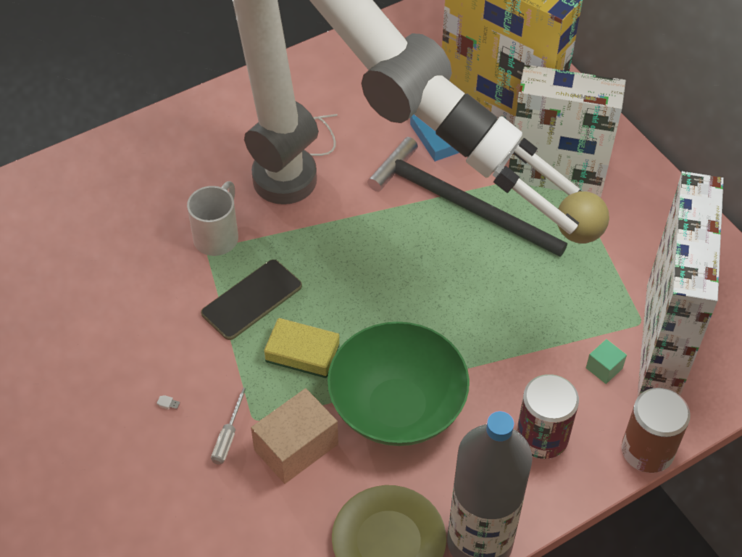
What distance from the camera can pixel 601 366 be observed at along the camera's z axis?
5.871 ft

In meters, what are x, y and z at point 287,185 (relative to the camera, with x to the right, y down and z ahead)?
(-0.133, -0.147, 1.986)

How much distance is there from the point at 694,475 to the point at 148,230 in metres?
1.20

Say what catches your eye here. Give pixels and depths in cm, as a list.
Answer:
- box [295, 435]: 168.3 cm

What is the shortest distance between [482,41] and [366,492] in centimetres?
73.9

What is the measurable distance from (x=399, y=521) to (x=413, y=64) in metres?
0.60

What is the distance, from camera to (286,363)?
181.3 cm

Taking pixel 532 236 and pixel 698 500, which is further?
pixel 698 500

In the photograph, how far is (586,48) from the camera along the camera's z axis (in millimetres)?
2158

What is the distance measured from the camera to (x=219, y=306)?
1878 millimetres

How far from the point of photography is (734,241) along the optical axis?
196.7 cm

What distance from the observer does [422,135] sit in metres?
2.07

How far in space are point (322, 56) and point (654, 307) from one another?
78.8cm

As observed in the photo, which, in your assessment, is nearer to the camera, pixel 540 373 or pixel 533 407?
pixel 533 407

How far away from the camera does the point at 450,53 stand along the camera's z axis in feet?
6.67

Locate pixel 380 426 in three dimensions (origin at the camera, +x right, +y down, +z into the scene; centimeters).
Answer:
(1.3, 20.7, 176.1)

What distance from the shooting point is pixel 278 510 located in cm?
169.0

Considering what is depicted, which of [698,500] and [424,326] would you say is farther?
[698,500]
